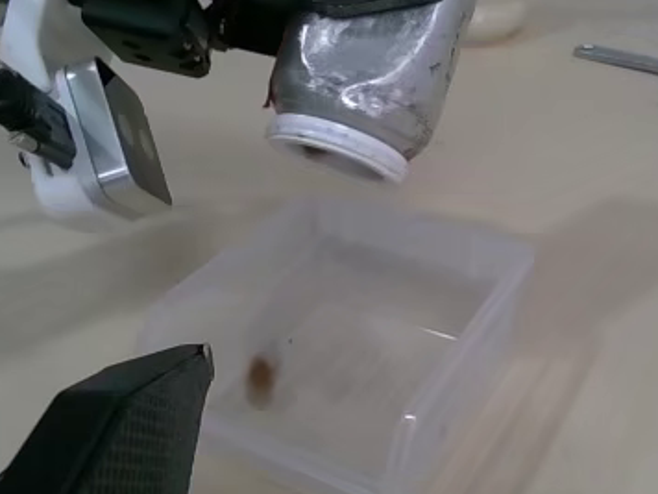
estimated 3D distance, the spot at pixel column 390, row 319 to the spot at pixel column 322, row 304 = 3 centimetres
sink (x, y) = no sink in this image
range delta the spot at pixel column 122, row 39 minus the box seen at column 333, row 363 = -5 centimetres
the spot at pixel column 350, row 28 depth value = 20 centimetres
